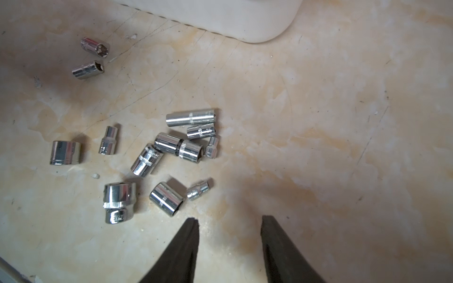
### Compared with the right side of the image, does the left side show less or more of the short socket at (65, 155)? Return JSON.
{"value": "more"}

### Cutting the photo along a vertical line between the medium socket at (164, 197) and the short socket at (65, 155), which half, right or left, would the medium socket at (164, 197) end up in? Return JSON.
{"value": "right"}

